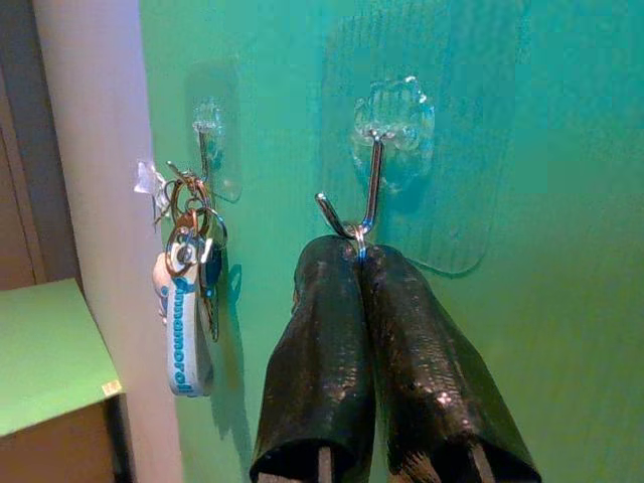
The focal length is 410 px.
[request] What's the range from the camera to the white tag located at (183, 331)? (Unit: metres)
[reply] 0.176
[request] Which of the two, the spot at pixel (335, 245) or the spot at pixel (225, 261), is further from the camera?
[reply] spot at pixel (225, 261)
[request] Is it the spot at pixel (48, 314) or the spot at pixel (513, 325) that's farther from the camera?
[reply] spot at pixel (48, 314)
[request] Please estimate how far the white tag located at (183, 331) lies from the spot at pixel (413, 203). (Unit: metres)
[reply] 0.122
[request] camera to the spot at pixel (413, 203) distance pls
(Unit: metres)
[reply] 0.099
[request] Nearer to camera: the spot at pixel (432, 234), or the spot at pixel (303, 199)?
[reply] spot at pixel (432, 234)
